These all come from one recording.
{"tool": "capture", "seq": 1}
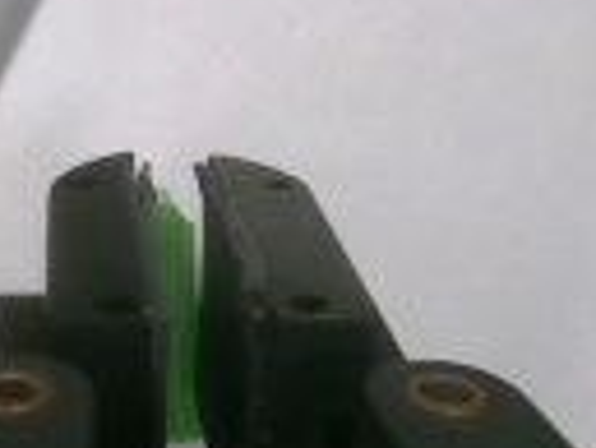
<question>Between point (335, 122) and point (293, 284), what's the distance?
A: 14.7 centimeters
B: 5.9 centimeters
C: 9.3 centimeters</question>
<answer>B</answer>
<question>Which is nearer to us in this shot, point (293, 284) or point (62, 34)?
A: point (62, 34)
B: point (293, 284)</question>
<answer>B</answer>
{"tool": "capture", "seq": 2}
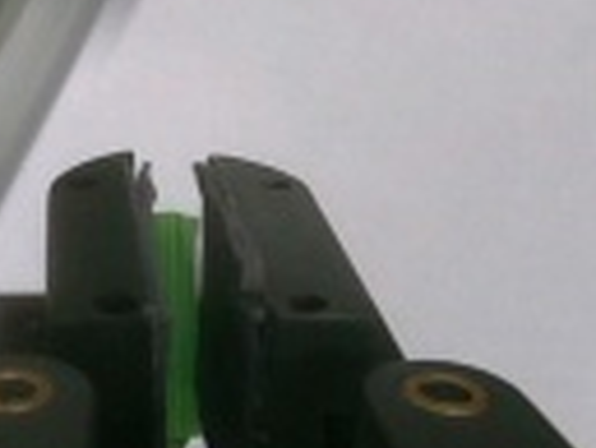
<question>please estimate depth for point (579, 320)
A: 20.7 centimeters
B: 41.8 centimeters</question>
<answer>A</answer>
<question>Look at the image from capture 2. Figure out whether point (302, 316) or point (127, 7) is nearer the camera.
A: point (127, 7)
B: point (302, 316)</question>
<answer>B</answer>
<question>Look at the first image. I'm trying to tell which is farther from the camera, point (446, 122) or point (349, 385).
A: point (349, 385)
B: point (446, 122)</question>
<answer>B</answer>
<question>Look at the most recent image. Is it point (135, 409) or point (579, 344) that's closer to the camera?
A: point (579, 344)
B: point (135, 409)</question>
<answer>B</answer>
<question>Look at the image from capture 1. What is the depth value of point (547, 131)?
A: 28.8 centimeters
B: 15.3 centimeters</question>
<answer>B</answer>
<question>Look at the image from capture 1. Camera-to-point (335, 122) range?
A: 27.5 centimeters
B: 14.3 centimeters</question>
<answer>B</answer>
